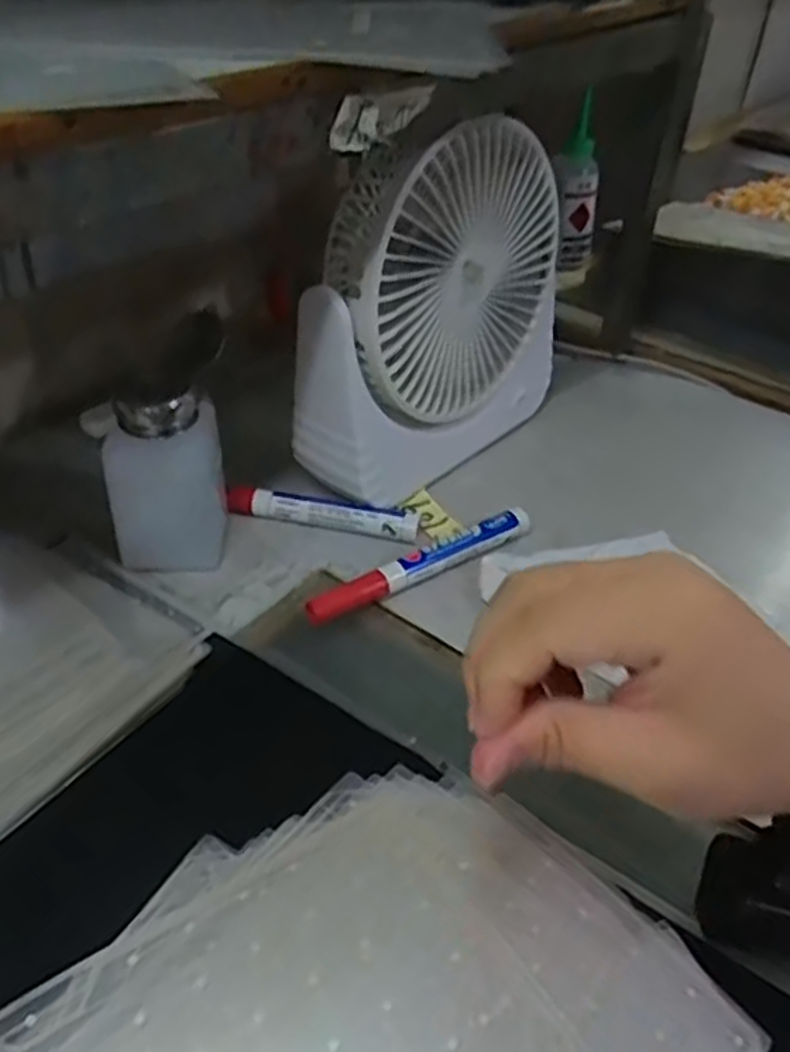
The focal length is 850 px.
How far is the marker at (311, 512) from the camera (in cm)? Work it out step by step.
Edge pixels: (226, 496), (418, 528)
True span parallel to the image plane ≈ 11.1 cm
Span in pixels = √((418 - 226)² + (528 - 496)²) = 195 px
Depth = focal length · true span / span in pixels = 850 · 11.1 / 195 = 48.4 cm
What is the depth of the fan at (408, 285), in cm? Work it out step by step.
Edge pixels: (435, 140), (418, 491)
True span parallel to the image plane ≈ 20.7 cm
Span in pixels = √((435 - 418)² + (491 - 140)²) = 351 px
Depth = focal length · true span / span in pixels = 850 · 20.7 / 351 = 50.1 cm
